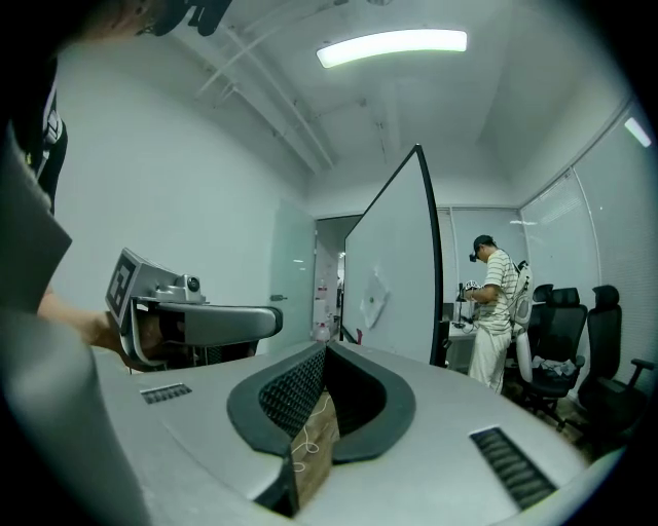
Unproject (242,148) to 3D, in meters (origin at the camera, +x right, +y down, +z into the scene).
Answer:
(-1.052, -1.383, 1.476)

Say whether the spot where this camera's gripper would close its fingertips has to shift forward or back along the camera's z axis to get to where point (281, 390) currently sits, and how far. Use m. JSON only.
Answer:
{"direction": "back", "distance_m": 0.040}

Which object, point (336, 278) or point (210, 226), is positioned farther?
point (336, 278)

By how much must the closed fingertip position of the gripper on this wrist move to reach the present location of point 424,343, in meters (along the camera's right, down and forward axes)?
(0.272, 0.173, 0.263)

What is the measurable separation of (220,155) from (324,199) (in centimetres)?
173.1

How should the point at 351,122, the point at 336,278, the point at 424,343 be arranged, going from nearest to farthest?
the point at 424,343
the point at 351,122
the point at 336,278

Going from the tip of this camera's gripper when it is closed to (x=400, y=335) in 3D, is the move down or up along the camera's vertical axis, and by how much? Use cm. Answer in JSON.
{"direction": "down", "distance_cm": 20.4}

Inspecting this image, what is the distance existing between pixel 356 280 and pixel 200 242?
1387 millimetres

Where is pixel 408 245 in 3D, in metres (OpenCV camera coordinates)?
(0.270, -0.062, 0.497)

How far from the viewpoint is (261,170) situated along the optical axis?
1771 millimetres

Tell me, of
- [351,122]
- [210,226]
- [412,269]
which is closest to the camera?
[412,269]

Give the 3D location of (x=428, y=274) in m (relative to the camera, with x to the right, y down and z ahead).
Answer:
(0.276, 0.033, 0.394)

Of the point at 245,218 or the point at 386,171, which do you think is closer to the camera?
the point at 245,218

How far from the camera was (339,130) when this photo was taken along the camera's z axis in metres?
2.027

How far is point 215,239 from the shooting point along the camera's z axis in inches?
50.86

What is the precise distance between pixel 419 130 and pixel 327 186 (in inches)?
72.15

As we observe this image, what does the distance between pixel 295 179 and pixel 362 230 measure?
200.1 cm

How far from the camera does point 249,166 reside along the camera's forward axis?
1.602 metres

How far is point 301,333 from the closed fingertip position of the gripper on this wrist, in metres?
2.440

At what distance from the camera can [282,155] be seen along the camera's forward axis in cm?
209.9

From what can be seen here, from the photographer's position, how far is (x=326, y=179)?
2.662 m

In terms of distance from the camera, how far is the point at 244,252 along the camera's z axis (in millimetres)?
1585

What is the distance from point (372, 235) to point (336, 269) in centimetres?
242.8

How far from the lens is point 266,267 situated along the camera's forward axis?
1.868m

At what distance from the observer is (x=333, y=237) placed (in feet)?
9.796

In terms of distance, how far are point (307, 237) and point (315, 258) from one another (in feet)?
1.202

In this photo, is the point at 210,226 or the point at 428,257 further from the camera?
the point at 210,226
